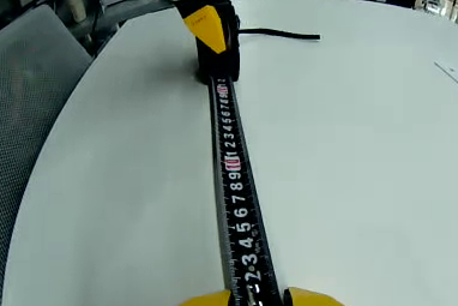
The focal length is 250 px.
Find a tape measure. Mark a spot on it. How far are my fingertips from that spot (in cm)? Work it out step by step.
Where the fingertips would meet: at (271, 286), depth ≈ 12.5 cm
Tape measure: at (249, 275), depth ≈ 11.9 cm
Forward = object depth − fingertip depth = 11.9 − 12.5 = -0.6 cm
Right of the fingertips ≈ -1.1 cm
Down from the fingertips ≈ -0.9 cm
Straight-line distance = √(forward² + right² + down²) = √((-0.6)² + (-1.1)² + (-0.9)²) = 1.5 cm
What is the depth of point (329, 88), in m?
0.26
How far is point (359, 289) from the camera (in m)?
0.13
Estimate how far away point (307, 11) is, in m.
0.47
